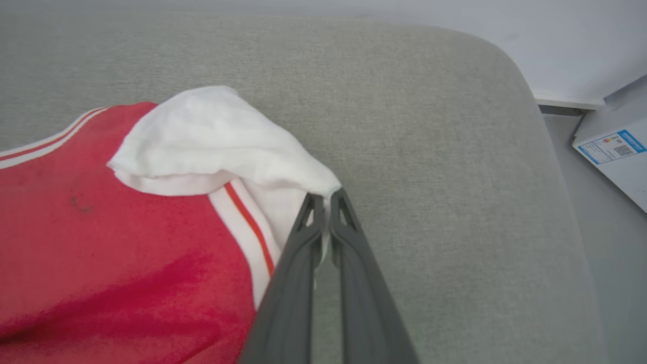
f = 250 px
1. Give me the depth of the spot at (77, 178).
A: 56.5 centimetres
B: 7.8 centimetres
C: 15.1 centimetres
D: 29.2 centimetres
C
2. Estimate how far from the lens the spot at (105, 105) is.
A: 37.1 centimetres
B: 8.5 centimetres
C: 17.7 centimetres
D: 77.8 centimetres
C
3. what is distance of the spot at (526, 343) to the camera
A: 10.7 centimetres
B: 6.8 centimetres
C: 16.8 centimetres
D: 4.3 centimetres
C
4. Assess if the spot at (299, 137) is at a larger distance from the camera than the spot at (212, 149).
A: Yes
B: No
A
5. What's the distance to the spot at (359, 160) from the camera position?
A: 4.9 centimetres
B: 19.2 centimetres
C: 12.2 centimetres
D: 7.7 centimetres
B
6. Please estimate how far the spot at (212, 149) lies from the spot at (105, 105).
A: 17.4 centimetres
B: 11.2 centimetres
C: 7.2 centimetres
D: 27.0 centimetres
B
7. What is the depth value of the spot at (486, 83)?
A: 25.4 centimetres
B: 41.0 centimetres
A
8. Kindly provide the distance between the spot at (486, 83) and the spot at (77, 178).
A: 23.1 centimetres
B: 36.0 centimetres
B
